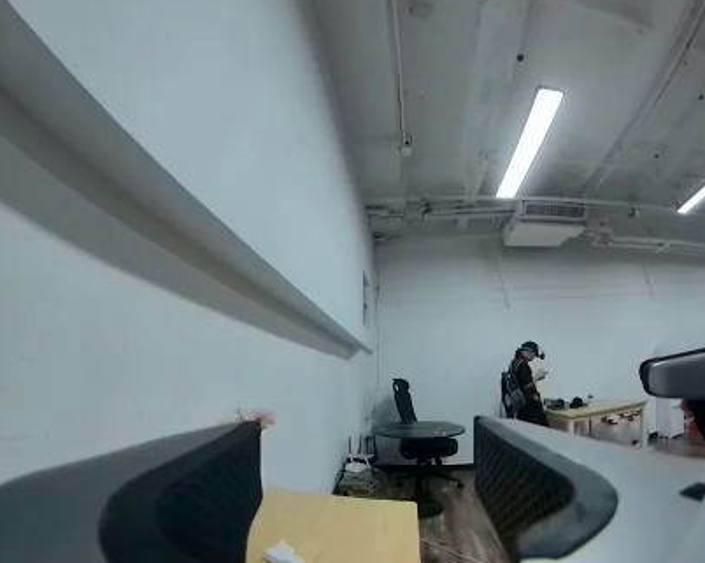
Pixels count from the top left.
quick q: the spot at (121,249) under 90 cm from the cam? yes
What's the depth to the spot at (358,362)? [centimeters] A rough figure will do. 286
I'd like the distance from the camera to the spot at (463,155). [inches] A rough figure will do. 98
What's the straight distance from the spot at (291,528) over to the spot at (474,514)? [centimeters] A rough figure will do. 193
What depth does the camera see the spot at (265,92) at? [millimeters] 792
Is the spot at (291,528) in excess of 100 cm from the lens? no
